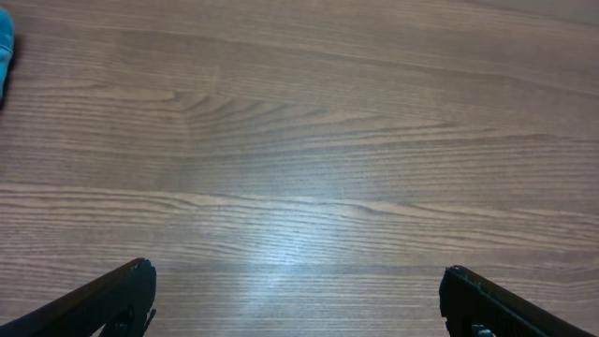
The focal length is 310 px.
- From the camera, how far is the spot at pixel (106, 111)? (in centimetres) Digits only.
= 33.3
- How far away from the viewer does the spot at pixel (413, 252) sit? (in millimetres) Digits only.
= 348
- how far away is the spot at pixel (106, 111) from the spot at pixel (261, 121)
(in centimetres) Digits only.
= 17.1
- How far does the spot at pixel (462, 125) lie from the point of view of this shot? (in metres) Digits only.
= 0.429
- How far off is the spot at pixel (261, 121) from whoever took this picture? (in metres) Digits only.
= 0.368
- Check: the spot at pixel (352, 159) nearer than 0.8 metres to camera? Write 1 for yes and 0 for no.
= 1
